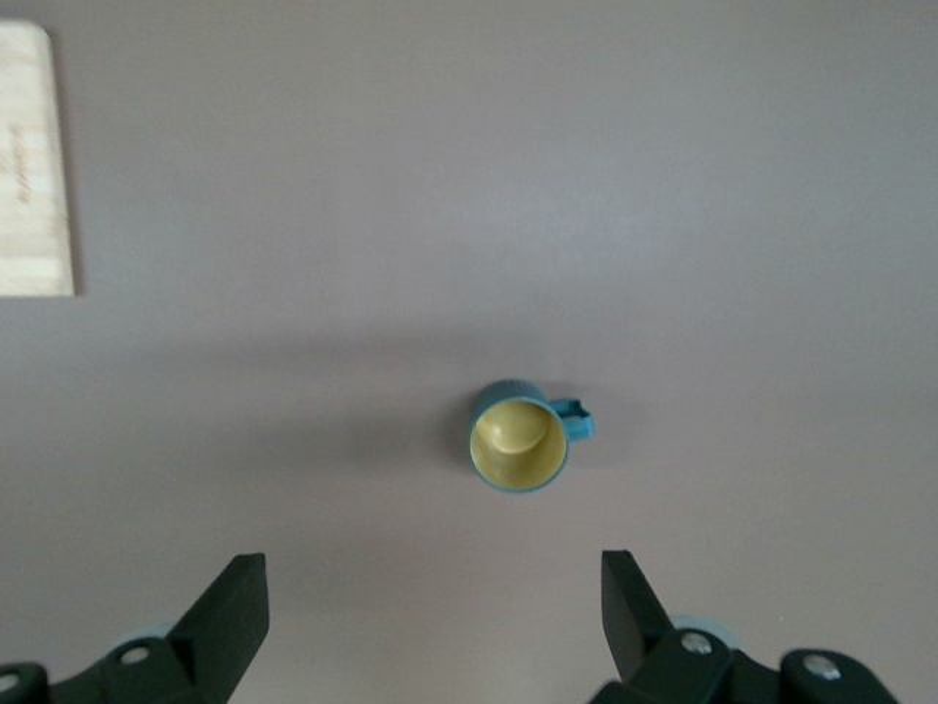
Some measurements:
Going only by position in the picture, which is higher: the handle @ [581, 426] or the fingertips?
The handle @ [581, 426]
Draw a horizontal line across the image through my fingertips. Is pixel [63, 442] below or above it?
Above
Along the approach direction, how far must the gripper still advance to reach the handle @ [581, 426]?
Approx. 31 centimetres
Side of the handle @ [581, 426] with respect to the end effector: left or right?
Right
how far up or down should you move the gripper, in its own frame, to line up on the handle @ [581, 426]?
Down: 4 centimetres
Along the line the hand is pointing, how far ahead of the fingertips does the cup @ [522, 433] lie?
Approx. 38 centimetres
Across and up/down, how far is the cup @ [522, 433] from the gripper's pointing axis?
Right: 6 centimetres, then down: 6 centimetres
